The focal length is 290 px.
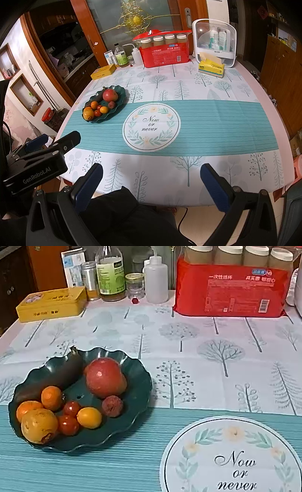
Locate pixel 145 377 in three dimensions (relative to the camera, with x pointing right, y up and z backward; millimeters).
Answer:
(-8, -14, -484)

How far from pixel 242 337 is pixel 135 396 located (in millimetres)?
305

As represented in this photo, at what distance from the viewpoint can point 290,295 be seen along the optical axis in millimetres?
801

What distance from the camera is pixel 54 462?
382mm

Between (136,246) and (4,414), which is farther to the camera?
(136,246)

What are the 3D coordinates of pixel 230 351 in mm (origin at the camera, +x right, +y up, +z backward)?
(160, 41, -582)

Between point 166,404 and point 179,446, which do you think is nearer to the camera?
point 179,446

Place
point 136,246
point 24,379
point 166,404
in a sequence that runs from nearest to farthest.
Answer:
1. point 166,404
2. point 24,379
3. point 136,246

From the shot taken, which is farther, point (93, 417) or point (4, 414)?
point (4, 414)

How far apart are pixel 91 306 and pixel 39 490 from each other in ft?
1.839

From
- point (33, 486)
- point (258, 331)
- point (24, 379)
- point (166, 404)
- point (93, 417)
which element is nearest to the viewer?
point (33, 486)

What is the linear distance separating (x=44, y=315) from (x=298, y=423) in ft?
2.170

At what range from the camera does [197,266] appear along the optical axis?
1.996ft

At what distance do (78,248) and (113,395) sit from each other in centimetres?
58.4

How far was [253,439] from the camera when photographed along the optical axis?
0.399 m

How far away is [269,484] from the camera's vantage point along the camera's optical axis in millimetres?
336

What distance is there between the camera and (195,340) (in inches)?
24.44

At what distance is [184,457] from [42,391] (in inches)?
10.23

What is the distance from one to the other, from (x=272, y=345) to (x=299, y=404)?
18.7 centimetres

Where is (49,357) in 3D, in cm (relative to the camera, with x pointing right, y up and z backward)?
(-21.4, 3.2, -59.7)

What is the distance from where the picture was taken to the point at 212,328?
0.660m

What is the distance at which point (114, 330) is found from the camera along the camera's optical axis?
0.664m

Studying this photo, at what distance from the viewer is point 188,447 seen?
1.286 feet
